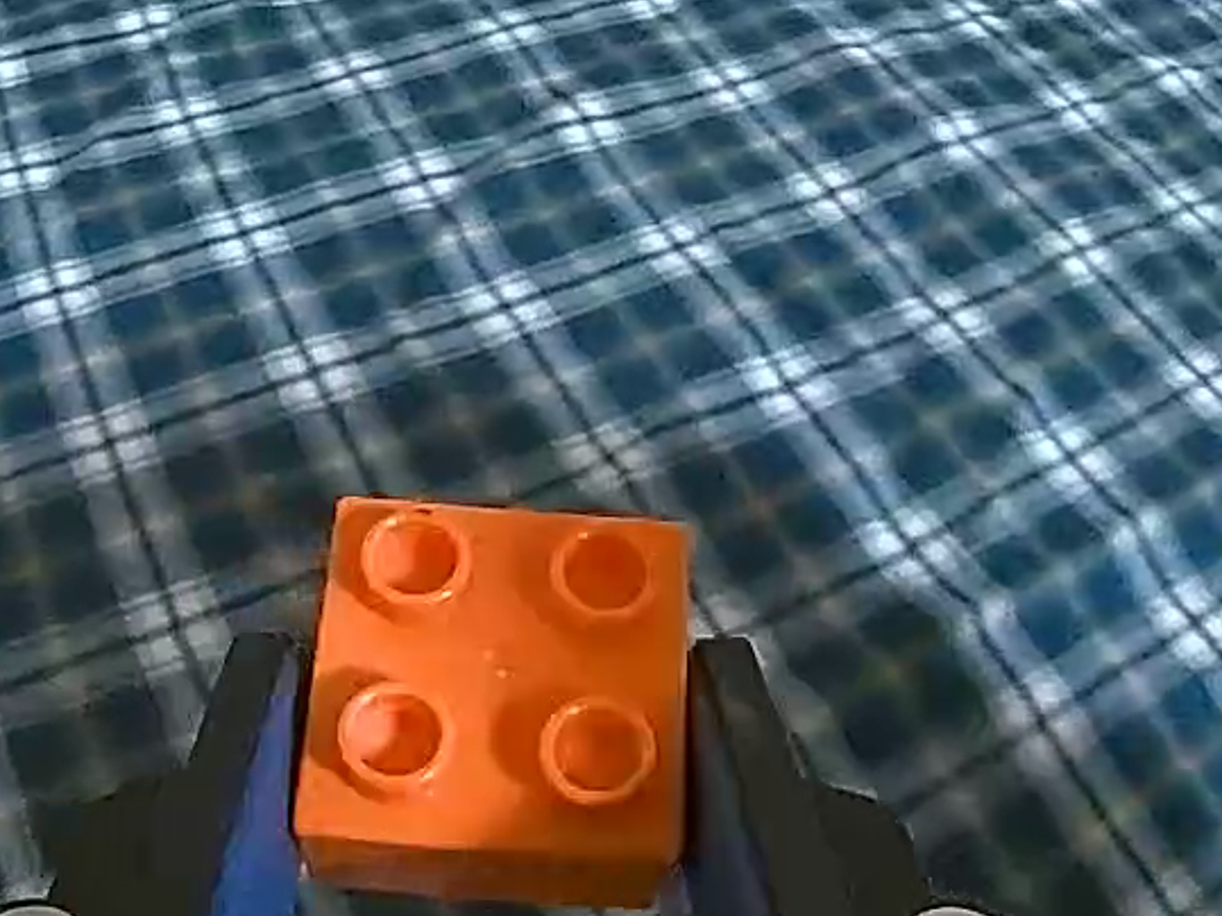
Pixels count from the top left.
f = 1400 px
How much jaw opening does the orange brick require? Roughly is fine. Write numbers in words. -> three centimetres
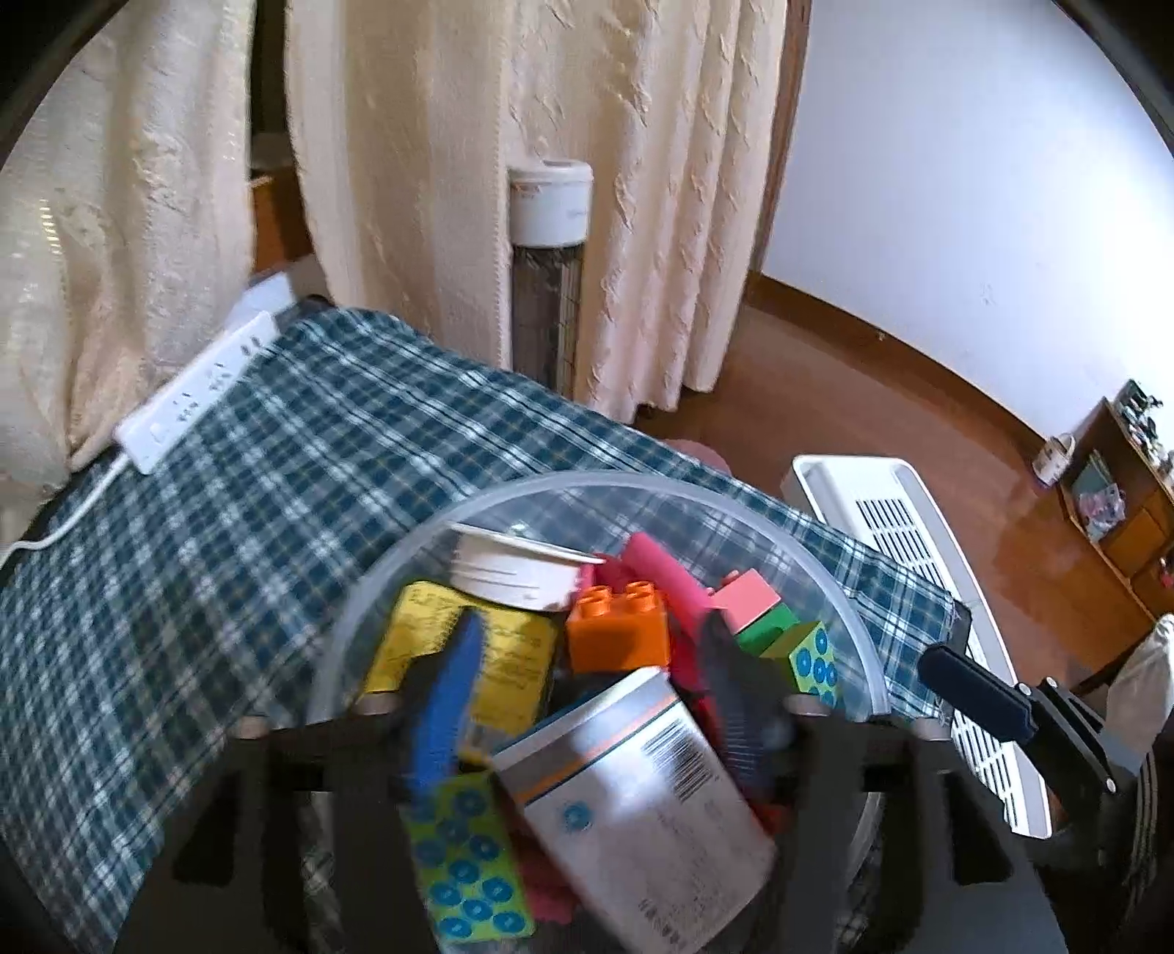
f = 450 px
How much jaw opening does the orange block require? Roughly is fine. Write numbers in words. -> three centimetres
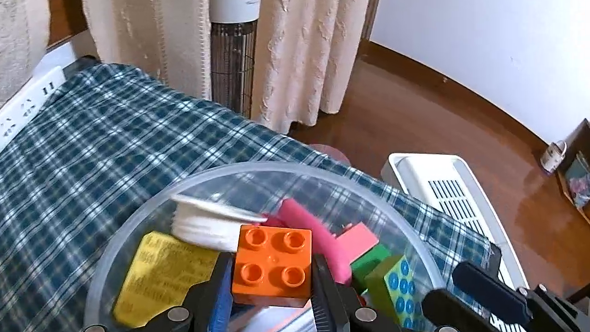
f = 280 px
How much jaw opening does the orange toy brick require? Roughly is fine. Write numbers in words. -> three centimetres
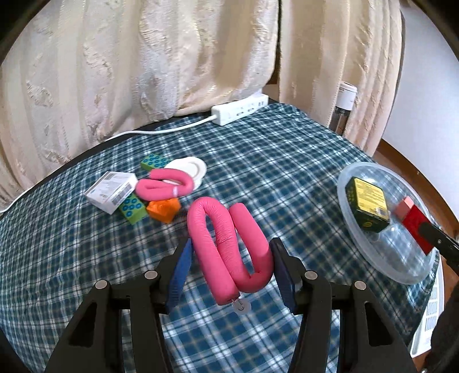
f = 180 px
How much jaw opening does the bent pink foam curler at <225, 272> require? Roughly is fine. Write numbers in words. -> four centimetres
